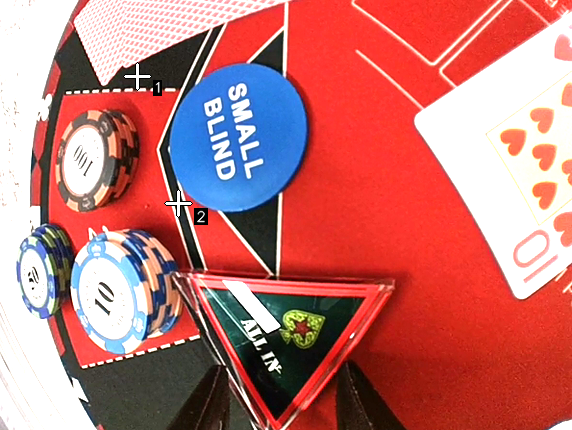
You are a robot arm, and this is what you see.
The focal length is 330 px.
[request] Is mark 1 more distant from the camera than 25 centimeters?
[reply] No.
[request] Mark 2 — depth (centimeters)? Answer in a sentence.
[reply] Relative to the camera, mark 2 sits at a depth of 11.2 centimeters.
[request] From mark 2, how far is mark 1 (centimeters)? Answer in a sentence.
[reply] Mark 2 and mark 1 are 5.8 centimeters apart.
